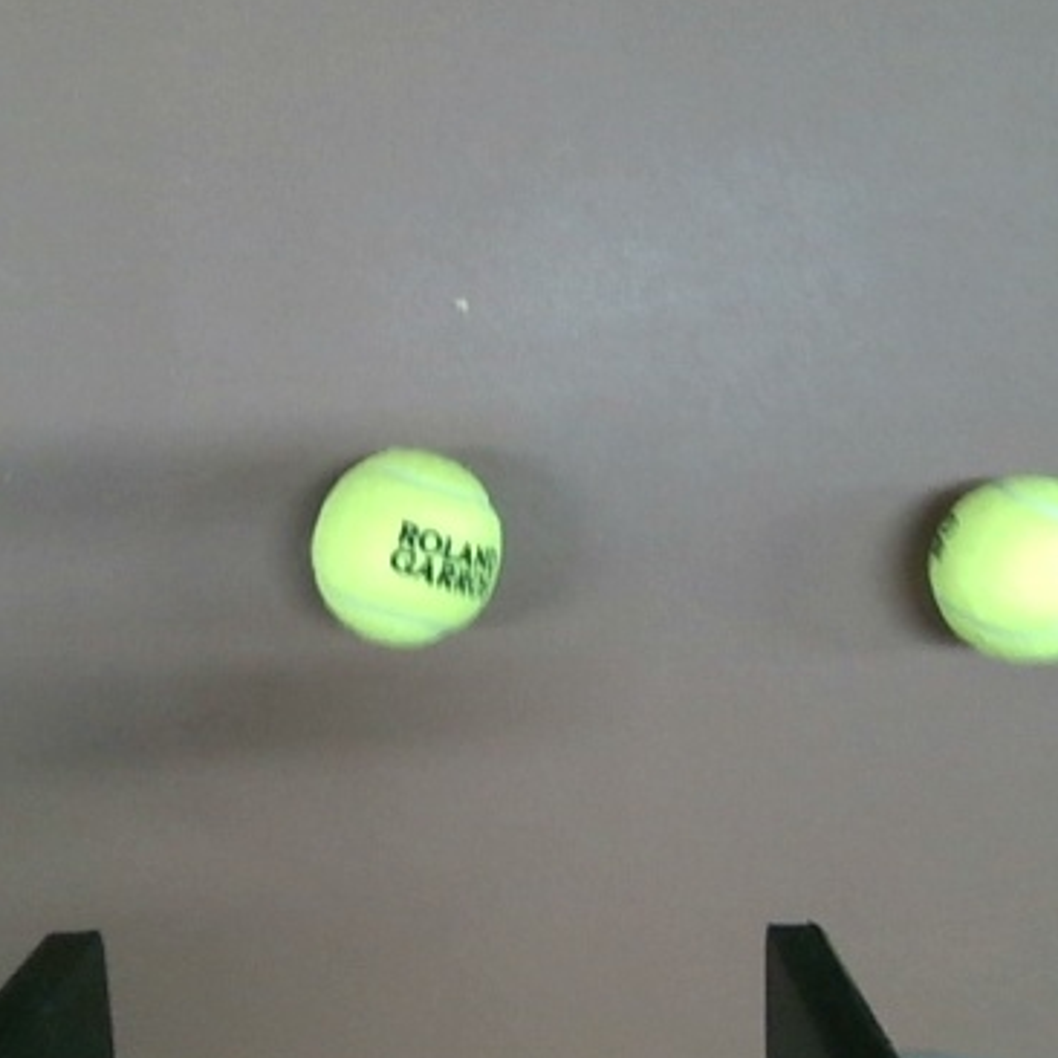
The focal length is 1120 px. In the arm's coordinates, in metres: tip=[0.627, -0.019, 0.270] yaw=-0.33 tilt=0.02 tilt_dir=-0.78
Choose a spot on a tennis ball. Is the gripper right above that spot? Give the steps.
Tennis ball: pixel (406, 536)
Spot straight below the gripper: (460, 632)
Offset right in the picture: about -0.017 m
Offset up in the picture: about 0.035 m
Picture right, in the arm's axes = (cos(yaw), sin(yaw)) = (cos(-0.33), sin(-0.33)) = (0.946, -0.324)
Picture up, in the arm's axes = (-sin(yaw), cos(yaw)) = (0.324, 0.946)
Move = offset right * picture right + offset up * picture up = -0.017 * (0.946, -0.324) + 0.035 * (0.324, 0.946) = (-0.005, 0.039) m
Goal = tip + move = (0.627, -0.019) + (-0.005, 0.039) = (0.622, 0.020) m
Distance to move = sqrt((-0.005)^2 + 0.039^2) = 0.039 m
Lined up (within 0.02 m)? 0.039 >= 0.02, so no
